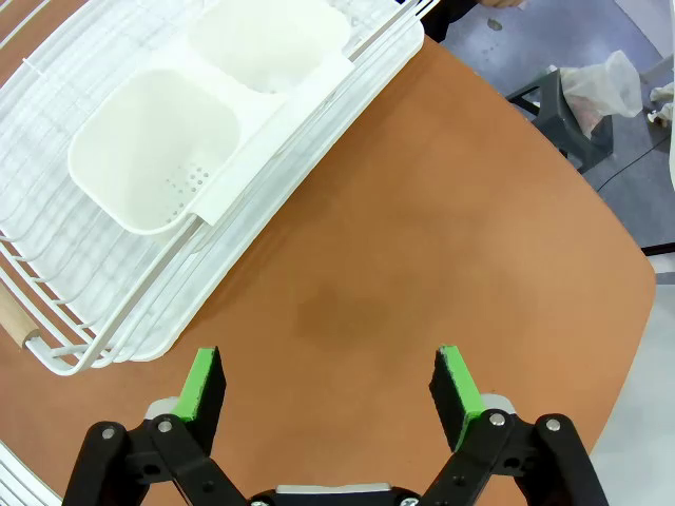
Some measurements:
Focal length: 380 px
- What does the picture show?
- An open gripper is held above a brown table with a white dish rack on it.
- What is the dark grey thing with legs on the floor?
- A stool
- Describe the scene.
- A black two-fingered gripper with green pads reaches over an orange-brown tabletop. A white wire rack holding white plastic containers stands at the upper left. Beyond the table, a dark stool and a whitish bag can be seen on a grey floor.
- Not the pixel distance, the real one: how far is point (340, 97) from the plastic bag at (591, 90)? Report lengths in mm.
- about 996 millimetres
